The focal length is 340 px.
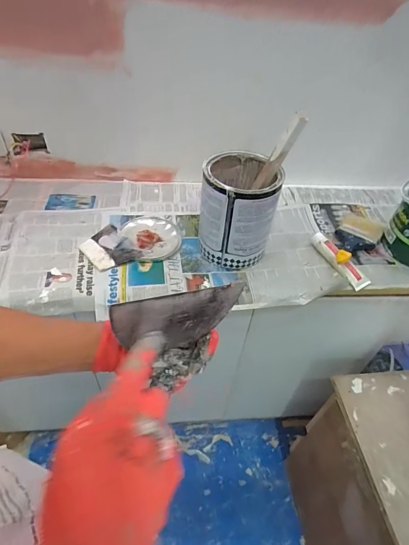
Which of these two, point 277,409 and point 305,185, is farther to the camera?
point 277,409

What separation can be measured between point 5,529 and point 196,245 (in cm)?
64.4

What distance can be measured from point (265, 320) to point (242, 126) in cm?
59.2

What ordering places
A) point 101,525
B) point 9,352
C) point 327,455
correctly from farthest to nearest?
point 327,455 > point 9,352 > point 101,525

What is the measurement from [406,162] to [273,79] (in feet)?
1.530

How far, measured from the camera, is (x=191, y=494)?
1200 millimetres

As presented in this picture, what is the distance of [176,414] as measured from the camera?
1.271 m

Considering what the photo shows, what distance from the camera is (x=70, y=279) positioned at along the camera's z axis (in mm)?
728

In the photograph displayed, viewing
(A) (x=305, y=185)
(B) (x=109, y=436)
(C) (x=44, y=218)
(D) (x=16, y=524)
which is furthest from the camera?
(A) (x=305, y=185)

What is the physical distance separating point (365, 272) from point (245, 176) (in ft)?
1.181

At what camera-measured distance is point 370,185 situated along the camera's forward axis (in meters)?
1.074

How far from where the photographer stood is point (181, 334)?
38.6 cm

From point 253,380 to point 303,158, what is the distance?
72.6 centimetres

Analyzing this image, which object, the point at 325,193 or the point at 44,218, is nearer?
the point at 44,218

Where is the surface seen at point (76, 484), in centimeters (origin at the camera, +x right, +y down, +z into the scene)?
(-7.6, 12.7, 20.3)

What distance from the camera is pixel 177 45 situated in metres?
0.826

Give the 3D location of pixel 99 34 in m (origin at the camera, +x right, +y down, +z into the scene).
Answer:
(-0.247, -0.559, 0.802)

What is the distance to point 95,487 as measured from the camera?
0.205 m

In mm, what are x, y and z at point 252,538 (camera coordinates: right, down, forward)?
(161, 896, 1149)

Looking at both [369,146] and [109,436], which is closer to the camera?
[109,436]

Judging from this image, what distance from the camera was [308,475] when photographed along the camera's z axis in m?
1.112

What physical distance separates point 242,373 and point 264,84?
86.0 cm

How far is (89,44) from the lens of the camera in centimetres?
83.6
